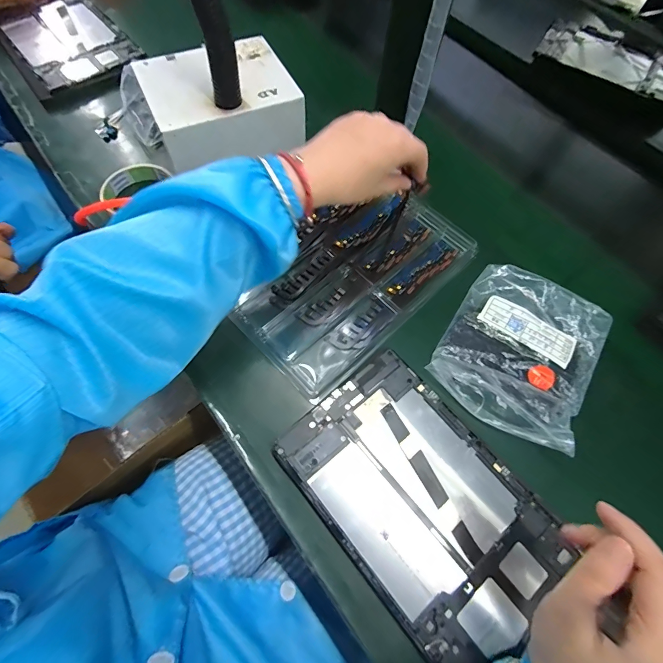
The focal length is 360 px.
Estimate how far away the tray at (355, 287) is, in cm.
40.3
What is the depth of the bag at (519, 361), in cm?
36.8
